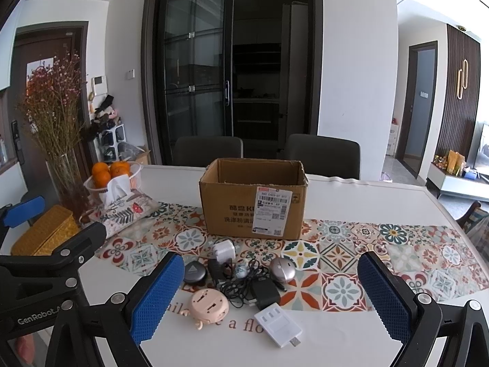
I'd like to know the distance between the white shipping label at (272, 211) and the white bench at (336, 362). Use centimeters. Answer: 33.6 cm
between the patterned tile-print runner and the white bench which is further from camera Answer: the patterned tile-print runner
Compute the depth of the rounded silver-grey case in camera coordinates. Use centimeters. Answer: 39.9 cm
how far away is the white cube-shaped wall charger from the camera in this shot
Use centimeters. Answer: 42.3 cm
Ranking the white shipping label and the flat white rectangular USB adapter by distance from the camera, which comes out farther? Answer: the white shipping label
